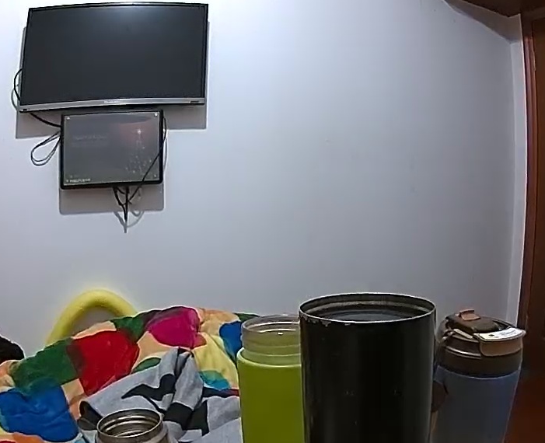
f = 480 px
> Estimate the distance from the camera to the colourful quilt seen at <46, 414>.
0.74 metres.
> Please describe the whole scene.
Several bottles and cups stand in the foreground, including a tall black one, a green one and a blue one with a lid. Behind them is a pile of brightly patterned fabric with a curved yellow object beside it. Dark screens with hanging cables are fixed to a pale wall at the upper left.
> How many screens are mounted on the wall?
There are two screens on the wall.
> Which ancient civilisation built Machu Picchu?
Machu Picchu was built by the Inca in the fifteenth century.
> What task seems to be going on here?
Possibly handling or sorting bottles and cups
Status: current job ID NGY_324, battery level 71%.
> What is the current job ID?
NGY_324
